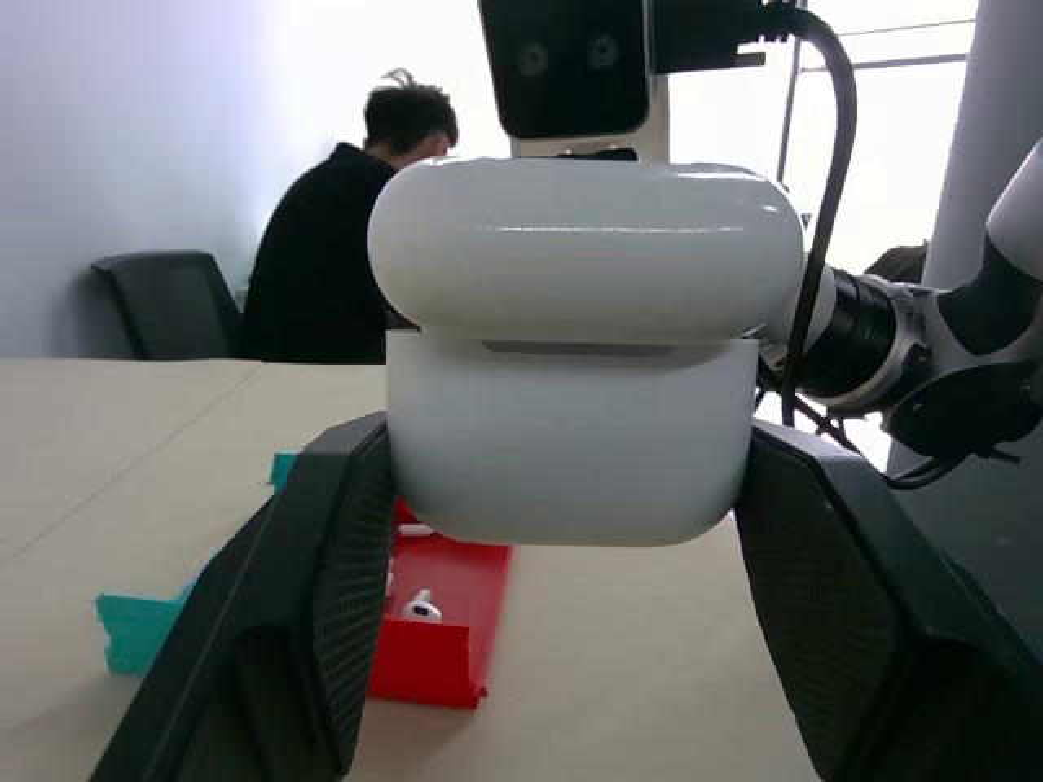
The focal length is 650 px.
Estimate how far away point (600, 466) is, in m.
0.084
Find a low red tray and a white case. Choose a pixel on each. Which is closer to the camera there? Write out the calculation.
Low red tray: at (440, 626), depth ≈ 23.5 cm
White case: at (579, 416), depth ≈ 8.3 cm
Compare the depths: 8.3 < 23.5
Closer: white case
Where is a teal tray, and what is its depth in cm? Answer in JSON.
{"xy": [139, 626], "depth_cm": 26.1}
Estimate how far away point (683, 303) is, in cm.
7.6
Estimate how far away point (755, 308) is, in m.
0.077
